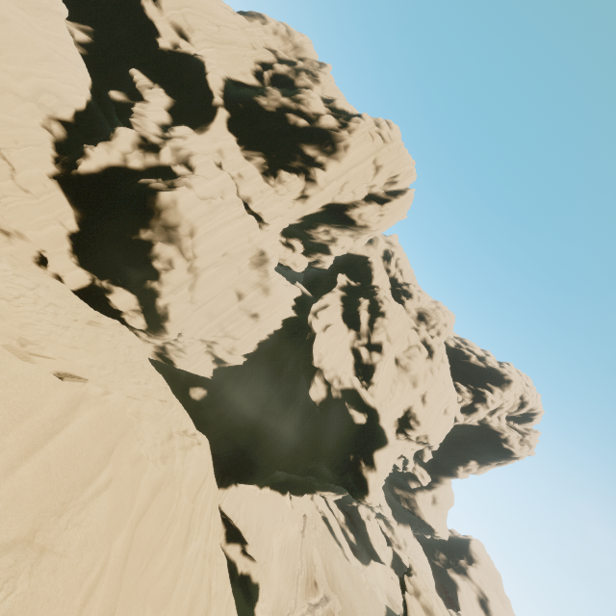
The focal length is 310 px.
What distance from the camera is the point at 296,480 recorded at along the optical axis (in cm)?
4616

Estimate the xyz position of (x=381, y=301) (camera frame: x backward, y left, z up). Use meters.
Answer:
(-46.75, -11.18, 0.95)

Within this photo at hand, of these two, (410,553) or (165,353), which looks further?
(410,553)

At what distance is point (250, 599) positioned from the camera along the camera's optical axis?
32969 millimetres

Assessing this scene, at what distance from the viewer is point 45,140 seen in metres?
23.5

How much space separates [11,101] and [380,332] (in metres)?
41.1

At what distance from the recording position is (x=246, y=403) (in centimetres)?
3262

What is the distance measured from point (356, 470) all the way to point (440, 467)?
4910 cm

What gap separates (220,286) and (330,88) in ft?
95.7

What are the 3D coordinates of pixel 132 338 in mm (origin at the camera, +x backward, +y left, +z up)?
(-16656, 9499, -1640)

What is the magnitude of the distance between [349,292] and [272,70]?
30.6 meters

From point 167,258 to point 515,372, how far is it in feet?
223

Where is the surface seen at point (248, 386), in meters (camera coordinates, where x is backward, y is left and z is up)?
(-32.38, 6.22, -8.25)

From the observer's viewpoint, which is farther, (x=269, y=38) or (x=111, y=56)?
(x=269, y=38)

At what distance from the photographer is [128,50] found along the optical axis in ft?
103

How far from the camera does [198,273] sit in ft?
87.7

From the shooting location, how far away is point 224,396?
3272 centimetres

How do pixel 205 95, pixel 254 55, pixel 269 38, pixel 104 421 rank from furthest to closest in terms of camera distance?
pixel 269 38 > pixel 254 55 > pixel 205 95 > pixel 104 421

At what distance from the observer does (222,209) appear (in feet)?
84.6

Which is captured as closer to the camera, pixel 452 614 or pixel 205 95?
pixel 205 95

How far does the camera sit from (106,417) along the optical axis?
5.28 metres

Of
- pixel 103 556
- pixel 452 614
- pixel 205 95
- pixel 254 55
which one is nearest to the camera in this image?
pixel 103 556

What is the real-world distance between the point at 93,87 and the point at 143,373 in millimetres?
30892
